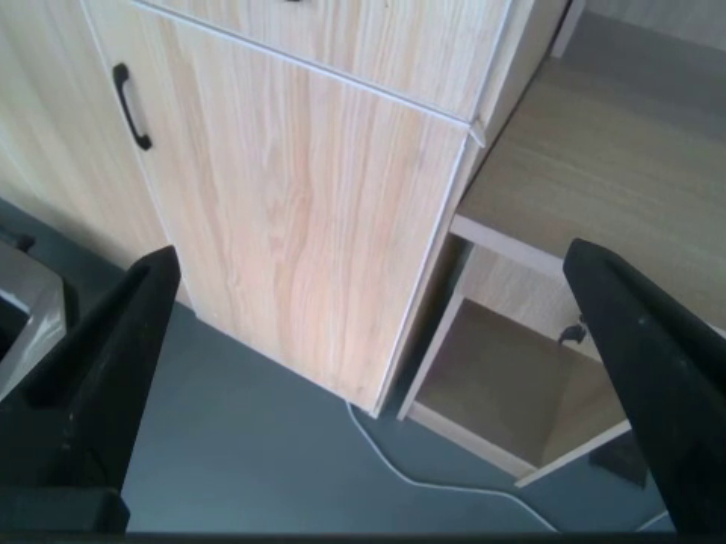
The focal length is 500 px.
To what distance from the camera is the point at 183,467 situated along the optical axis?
3.196 feet

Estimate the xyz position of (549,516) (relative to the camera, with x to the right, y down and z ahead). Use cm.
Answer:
(37.6, 49.2, 100.7)

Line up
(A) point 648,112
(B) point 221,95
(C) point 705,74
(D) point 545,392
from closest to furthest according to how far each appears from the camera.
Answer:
(B) point 221,95
(A) point 648,112
(C) point 705,74
(D) point 545,392

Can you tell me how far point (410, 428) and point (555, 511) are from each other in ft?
1.066

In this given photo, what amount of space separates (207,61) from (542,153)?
36.7 cm

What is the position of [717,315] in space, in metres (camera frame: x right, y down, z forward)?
(0.318, 0.039, 0.464)

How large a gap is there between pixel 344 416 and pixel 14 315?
2.251ft

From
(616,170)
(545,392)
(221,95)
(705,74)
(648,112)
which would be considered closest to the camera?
(221,95)

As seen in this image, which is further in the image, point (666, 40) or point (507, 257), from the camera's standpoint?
point (666, 40)

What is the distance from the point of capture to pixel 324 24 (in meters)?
0.402

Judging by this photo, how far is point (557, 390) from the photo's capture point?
1.021m

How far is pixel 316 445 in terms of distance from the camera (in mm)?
1029

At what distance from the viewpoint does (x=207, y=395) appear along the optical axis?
1.064m

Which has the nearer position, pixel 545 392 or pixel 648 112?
pixel 648 112

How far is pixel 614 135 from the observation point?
1.932 feet

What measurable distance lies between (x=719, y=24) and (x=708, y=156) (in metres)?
0.236

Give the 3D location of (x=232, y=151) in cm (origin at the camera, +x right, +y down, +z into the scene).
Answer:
(-15.1, -13.9, 57.0)

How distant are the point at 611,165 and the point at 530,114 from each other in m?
0.108

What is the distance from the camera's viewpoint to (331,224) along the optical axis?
0.588 m

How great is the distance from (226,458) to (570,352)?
752 millimetres

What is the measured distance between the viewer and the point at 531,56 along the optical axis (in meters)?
0.505

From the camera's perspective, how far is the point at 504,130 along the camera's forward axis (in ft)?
1.885

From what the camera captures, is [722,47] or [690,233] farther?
[722,47]
